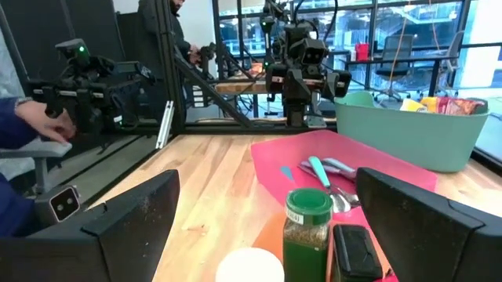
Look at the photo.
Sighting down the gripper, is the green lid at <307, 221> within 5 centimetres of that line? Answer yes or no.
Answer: no
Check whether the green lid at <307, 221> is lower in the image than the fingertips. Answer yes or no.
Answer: Yes.
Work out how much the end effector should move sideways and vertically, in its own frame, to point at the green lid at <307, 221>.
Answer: You'd move 1.5 inches right and 3.4 inches down.
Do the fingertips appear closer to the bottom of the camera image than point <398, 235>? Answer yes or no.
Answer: No.
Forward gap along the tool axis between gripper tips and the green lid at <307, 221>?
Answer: Roughly 3.4 inches ahead of the tips.
